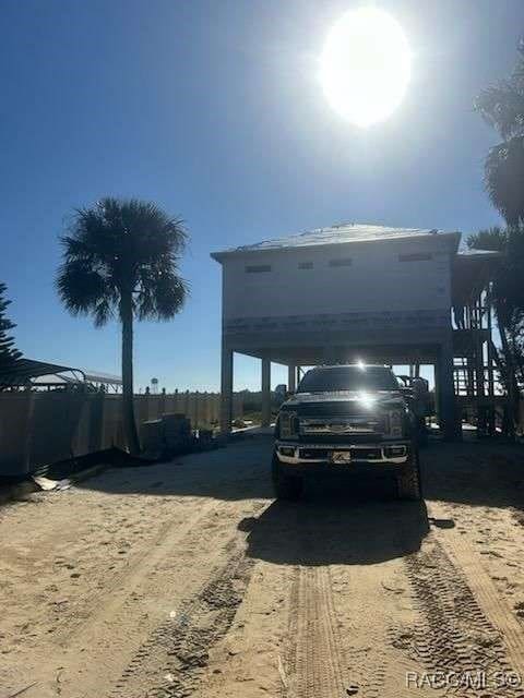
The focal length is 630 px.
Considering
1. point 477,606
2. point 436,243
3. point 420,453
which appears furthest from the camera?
point 436,243

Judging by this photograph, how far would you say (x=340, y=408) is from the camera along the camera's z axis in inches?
347

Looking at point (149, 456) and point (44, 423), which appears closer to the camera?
point (44, 423)

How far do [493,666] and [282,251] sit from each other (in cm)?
2020

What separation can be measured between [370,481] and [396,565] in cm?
488

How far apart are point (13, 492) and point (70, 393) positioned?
15.1 ft

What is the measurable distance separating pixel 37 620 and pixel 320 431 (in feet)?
15.6

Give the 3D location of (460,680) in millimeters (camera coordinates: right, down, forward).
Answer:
(1170, 1956, 3691)

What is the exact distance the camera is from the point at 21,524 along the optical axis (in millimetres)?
8469

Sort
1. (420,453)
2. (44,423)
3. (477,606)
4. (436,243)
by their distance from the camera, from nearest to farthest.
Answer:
1. (477,606)
2. (44,423)
3. (420,453)
4. (436,243)

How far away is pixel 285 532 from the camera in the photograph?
7477 mm

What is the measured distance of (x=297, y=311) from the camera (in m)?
23.1

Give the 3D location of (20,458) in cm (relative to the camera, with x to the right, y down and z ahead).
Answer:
(-470, 213, 1215)

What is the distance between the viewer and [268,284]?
23.4 meters

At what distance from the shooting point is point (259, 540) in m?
7.18

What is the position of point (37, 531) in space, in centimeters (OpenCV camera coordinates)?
(-286, 233, 797)

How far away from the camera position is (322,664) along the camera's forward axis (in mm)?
3943

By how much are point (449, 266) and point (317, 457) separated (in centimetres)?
1497

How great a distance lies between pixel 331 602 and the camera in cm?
507

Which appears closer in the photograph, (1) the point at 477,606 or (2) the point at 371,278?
(1) the point at 477,606

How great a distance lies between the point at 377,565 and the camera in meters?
6.06

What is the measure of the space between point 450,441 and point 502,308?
10748 millimetres

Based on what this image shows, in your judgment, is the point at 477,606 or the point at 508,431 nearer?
the point at 477,606
